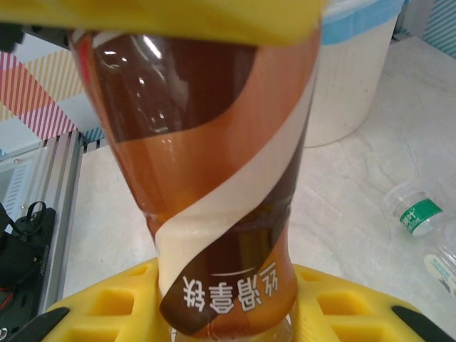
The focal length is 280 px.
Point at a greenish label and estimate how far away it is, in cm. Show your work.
Pixel: (425, 209)
Edges: (404, 225), (434, 203)
Apparent span = sqrt((434 - 404)^2 + (225 - 203)^2) = 37 px
Real span ≈ 3.7 cm
Depth = focal length * real span / apparent span = 280 * 3.7 / 37 = 28.0 cm
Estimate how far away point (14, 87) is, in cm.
52.2
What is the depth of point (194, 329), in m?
0.066
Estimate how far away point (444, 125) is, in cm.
40.1
